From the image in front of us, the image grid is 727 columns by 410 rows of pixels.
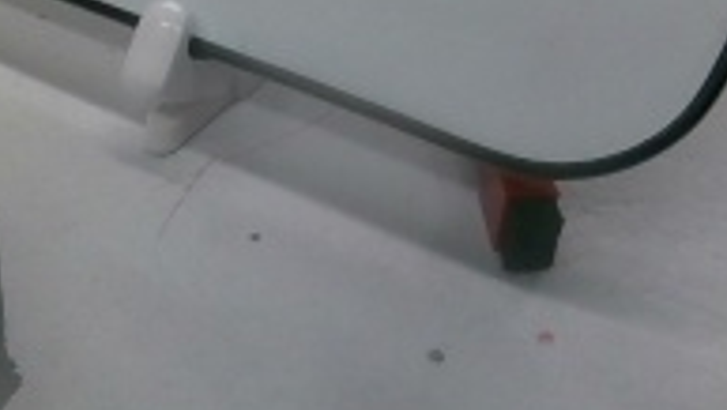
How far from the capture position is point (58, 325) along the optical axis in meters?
0.157

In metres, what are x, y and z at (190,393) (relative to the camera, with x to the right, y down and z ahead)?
(-0.032, 0.035, 0.150)

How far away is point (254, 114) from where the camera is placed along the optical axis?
0.205 meters

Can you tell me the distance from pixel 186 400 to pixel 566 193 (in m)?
0.098

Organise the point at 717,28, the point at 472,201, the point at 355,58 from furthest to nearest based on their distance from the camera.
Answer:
the point at 472,201 > the point at 355,58 > the point at 717,28

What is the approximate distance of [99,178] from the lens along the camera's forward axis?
0.186 m

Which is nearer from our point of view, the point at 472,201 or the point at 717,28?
the point at 717,28

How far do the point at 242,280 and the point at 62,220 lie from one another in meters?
0.044

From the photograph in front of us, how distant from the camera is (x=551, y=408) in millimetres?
153

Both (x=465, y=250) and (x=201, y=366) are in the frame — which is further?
(x=465, y=250)

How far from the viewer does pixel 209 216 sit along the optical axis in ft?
0.591

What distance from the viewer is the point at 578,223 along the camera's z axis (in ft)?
0.610

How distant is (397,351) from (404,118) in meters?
0.046

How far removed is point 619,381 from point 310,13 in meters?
0.094

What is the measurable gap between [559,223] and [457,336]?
30 mm

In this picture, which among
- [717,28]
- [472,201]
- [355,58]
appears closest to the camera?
[717,28]

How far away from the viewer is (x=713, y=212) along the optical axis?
0.191m

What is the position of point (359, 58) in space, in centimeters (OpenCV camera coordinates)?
(-0.1, -3.0, 16.6)

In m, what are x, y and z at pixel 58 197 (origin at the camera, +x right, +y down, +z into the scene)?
(-0.069, -0.002, 0.181)

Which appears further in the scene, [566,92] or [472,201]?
[472,201]

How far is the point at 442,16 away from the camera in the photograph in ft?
0.524

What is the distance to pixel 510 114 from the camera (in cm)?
15.7

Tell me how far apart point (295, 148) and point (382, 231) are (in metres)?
0.033
